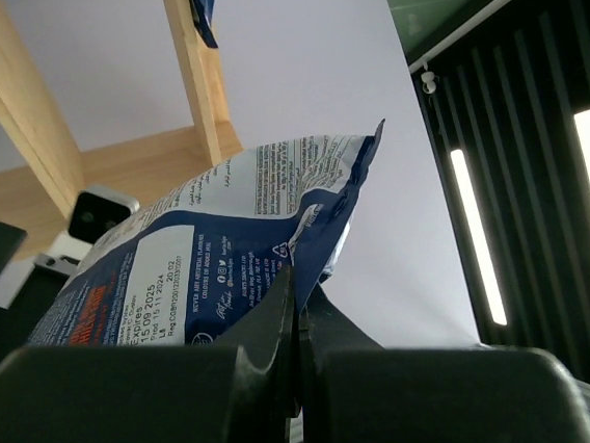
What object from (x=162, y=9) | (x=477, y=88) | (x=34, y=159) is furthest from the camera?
(x=477, y=88)

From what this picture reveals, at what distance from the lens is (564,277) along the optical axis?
2.034 meters

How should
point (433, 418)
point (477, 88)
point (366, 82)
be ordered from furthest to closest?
point (477, 88) > point (366, 82) > point (433, 418)

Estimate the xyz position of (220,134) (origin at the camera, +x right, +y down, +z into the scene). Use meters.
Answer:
(-0.134, -0.157, 0.737)

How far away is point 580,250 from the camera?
1927 mm

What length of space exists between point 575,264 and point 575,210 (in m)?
0.266

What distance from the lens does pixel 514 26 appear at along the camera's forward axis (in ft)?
6.717

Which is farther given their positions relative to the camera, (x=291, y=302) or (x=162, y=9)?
(x=162, y=9)

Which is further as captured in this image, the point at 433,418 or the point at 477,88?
the point at 477,88

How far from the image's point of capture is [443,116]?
2.674 metres

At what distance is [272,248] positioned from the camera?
149 millimetres

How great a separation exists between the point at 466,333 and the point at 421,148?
1.494ft

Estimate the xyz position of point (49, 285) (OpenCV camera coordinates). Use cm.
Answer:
(-17.6, 4.6, 29.1)

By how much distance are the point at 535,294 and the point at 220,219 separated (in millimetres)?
2553

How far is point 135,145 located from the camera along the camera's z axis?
0.712m

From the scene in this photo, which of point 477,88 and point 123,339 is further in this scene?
point 477,88

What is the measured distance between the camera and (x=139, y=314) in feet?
0.448

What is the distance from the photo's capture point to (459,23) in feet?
6.963

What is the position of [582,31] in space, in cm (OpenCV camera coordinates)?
(124.4, -82.2, 171.7)

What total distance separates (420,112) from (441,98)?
6.312 ft

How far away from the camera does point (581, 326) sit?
1.998 meters

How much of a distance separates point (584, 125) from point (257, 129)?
1.681 metres

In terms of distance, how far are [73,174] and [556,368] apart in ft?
2.231
